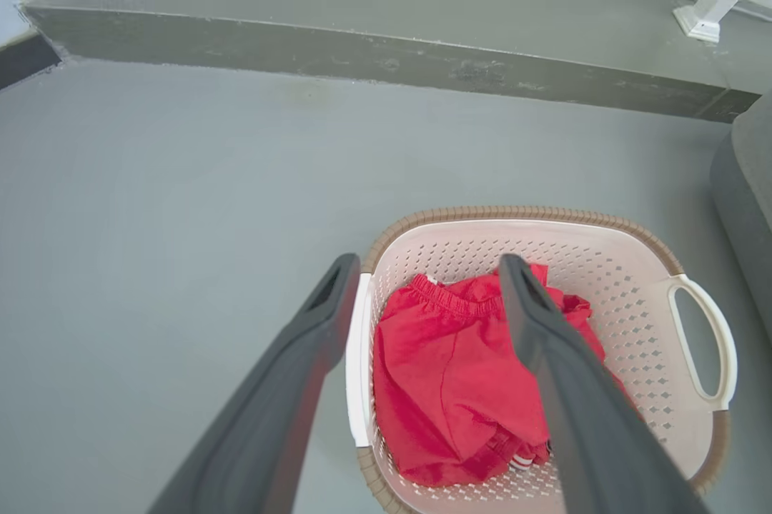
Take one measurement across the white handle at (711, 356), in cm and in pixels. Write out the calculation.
Actual span ≈ 10.4 cm
Endpoints: (687, 277), (728, 409)
Apparent span = sqrt((728 - 687)^2 + (409 - 277)^2) = 138 px
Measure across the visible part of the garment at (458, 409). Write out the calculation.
Actual span ≈ 18.2 cm
Endpoints: (417, 276), (481, 481)
Apparent span = sqrt((481 - 417)^2 + (481 - 276)^2) = 215 px
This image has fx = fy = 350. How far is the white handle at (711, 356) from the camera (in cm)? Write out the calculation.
Distance from the camera = focal length * actual span / apparent span = 350 * 10.4 / 138 = 26.4 cm
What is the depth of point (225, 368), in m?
0.339
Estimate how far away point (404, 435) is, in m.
0.275
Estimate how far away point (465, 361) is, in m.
0.284
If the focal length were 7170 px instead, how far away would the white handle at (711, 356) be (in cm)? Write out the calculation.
Distance from the camera = focal length * actual span / apparent span = 7170 * 10.4 / 138 = 540.3 cm
